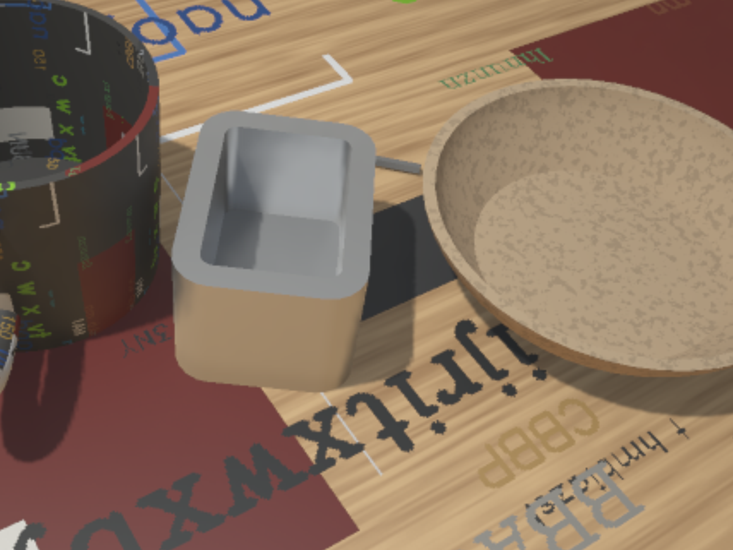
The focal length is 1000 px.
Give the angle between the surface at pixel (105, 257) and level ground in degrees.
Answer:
88°
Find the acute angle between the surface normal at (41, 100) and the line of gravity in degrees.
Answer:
88°
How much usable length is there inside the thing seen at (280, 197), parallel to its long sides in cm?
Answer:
6.1 cm
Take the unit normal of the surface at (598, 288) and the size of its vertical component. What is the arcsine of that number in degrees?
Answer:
90°
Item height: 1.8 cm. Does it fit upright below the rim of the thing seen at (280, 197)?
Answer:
yes
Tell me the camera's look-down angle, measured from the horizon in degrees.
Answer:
48°
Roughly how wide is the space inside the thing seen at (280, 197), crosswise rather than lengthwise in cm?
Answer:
4.1 cm
